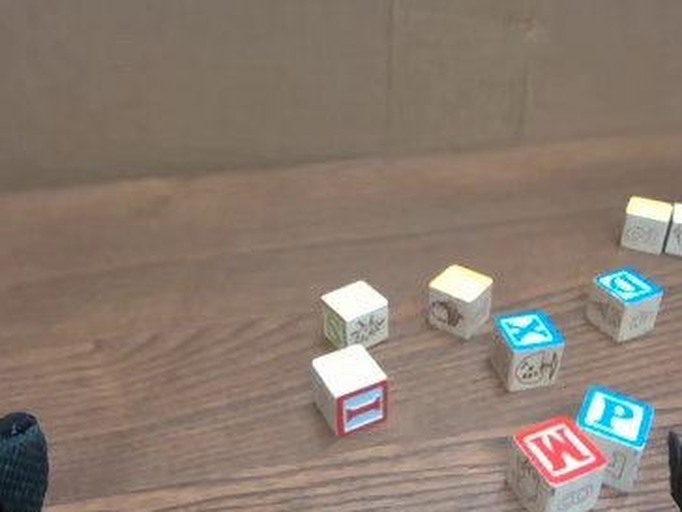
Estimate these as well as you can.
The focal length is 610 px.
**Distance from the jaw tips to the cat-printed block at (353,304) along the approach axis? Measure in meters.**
0.233m.

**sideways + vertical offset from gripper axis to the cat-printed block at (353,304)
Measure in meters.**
Left: 0.003m, down: 0.123m.

